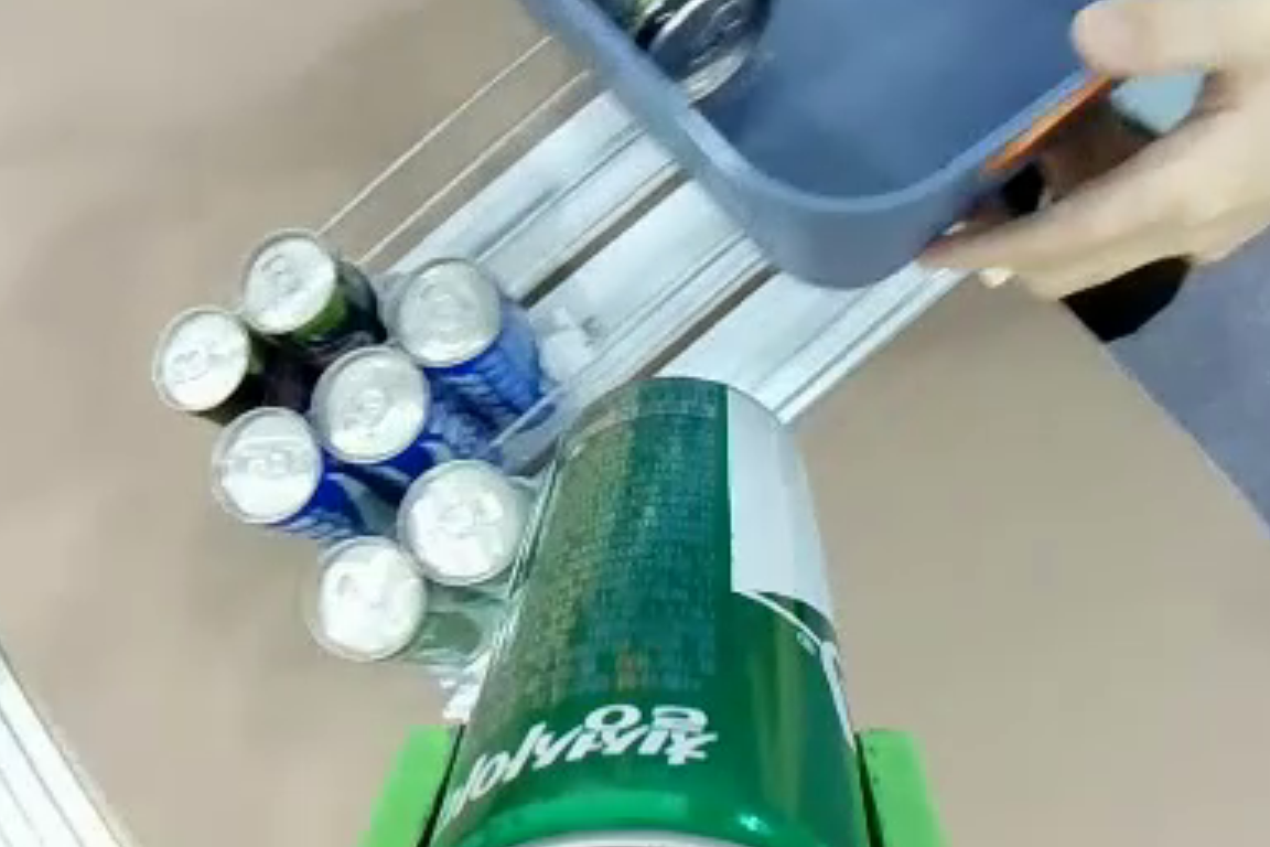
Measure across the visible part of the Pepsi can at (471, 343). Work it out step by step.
True size ≈ 4.9 cm
Edges: (434, 380), (514, 301)
Size in the image = √((514 − 434)² + (380 − 301)²) = 112 px
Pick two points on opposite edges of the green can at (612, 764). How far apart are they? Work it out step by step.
True size ≈ 4.2 cm
Edges: (454, 764), (858, 764)
Size in the image = 858 − 454 = 404 px
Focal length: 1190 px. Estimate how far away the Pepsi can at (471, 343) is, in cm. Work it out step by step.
Depth = focal length × true size ÷ size in the image = 1190 × 4.9 ÷ 112 = 52.1 cm
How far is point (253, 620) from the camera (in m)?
0.648
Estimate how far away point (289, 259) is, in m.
0.543
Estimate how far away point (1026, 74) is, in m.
0.362
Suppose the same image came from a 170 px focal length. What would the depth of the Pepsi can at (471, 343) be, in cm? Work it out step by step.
Depth = focal length × true size ÷ size in the image = 170 × 4.9 ÷ 112 = 7.4 cm
